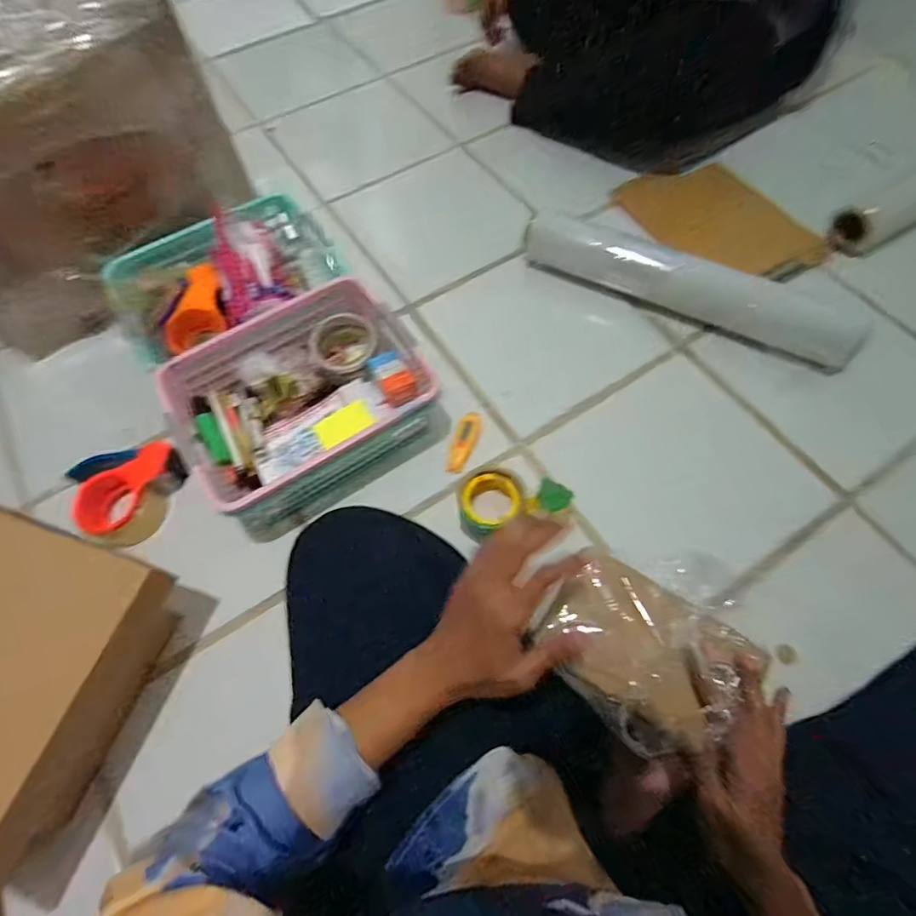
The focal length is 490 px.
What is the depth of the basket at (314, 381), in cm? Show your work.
Edge pixels: (182, 457), (411, 336)
Actual span across the line of sight ≈ 35.6 cm
Apparent span = √((411 − 182)² + (457 − 336)²) = 259 px
Distance from the camera = focal length × actual span / apparent span = 490 × 35.6 / 259 = 67.4 cm
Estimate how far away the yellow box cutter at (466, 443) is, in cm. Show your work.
Edge pixels: (476, 413), (451, 474)
Actual span across the line of sight ≈ 9.3 cm
Apparent span = √((476 − 451)² + (474 − 413)²) = 66 px
Distance from the camera = focal length × actual span / apparent span = 490 × 9.3 / 66 = 69.0 cm
